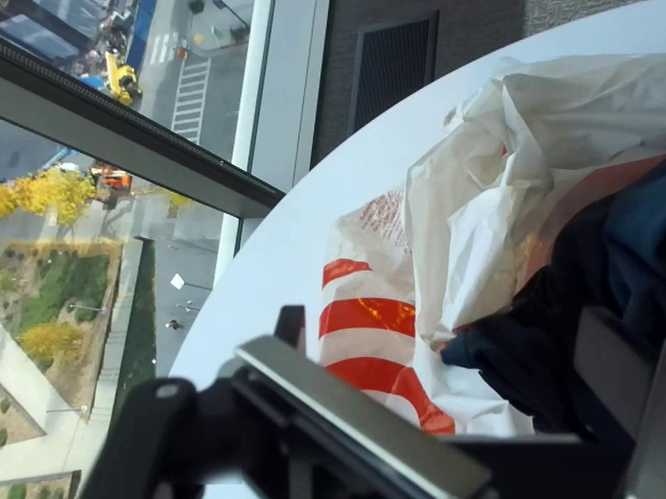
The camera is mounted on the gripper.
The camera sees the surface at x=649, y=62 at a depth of 27.0 centimetres.
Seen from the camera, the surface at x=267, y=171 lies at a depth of 156.0 centimetres.
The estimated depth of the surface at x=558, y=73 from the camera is 28.0 centimetres.
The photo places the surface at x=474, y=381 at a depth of 28.5 centimetres.
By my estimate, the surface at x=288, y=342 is 12.7 centimetres from the camera.
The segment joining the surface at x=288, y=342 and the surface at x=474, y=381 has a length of 19.0 centimetres.
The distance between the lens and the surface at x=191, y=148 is 112.6 centimetres.
